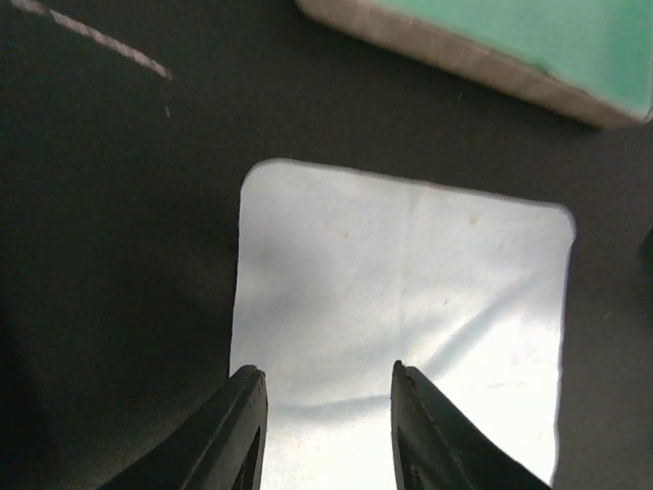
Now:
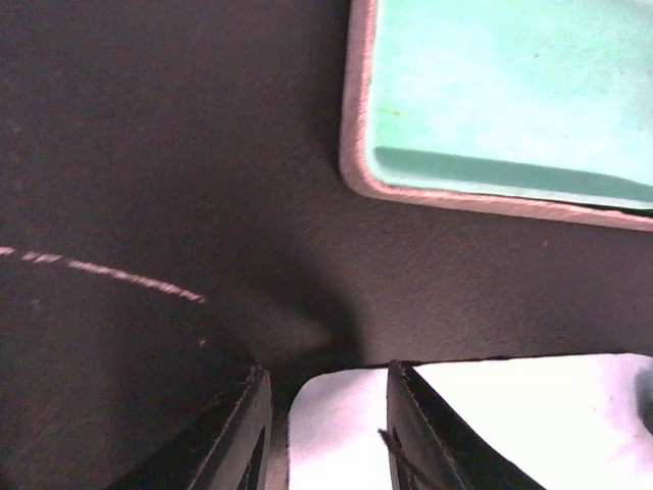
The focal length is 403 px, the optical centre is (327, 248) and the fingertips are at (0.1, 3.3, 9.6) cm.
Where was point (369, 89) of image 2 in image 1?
out of view
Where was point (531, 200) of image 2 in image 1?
[442, 31]
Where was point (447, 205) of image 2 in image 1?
[378, 34]
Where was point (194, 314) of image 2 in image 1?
[162, 88]
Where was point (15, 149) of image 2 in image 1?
out of view
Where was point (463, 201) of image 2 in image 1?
[389, 21]
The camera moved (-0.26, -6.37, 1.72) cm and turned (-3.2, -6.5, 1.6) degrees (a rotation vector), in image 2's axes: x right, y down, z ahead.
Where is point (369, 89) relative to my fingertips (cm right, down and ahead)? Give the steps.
Same point in image 1: out of view, so can't triangulate
Depth by eye ~ 8.5 cm
Right of the camera = (x - centre x) * depth / focal length = (369 - 327) * 8.5 / 403 = 0.9 cm
Down from the camera = (y - centre y) * depth / focal length = (89 - 248) * 8.5 / 403 = -3.4 cm
Offset = (right, down, depth) - fingertips = (0.9, -3.4, 8.5) - (0.1, 3.3, 9.6) = (0.8, -6.7, -1.1) cm
Between the fingers? no
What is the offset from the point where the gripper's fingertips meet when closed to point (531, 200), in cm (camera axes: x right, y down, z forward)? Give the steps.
Same point in image 1: (442, 31)
Lens distortion: small
Corrected for the turn = (442, 31) rotated by (3.2, 6.5, -1.6) degrees = (491, -13)
Shift in y = -13 - 200 = -213 px
Pixels from centre = -13 - 248 = -261 px
Depth = (focal length * move down - pixels from centre * move ahead) / shift = (403 * (-6.37) - (-261) * 1.72) / (-213) = (-2567.11 - (-448.92)) / (-213) = -2118.19 / (-213) = 9.9 cm
Right of the camera = (x - centre x) * depth / focal length = (531 - 327) * 9.9 / 403 = 5.0 cm
Down from the camera = (y - centre y) * depth / focal length = (200 - 248) * 9.9 / 403 = -1.2 cm
Offset = (right, down, depth) - fingertips = (5.0, -1.2, 9.9) - (0.1, 3.3, 9.6) = (4.9, -4.5, 0.3) cm
Between the fingers? no
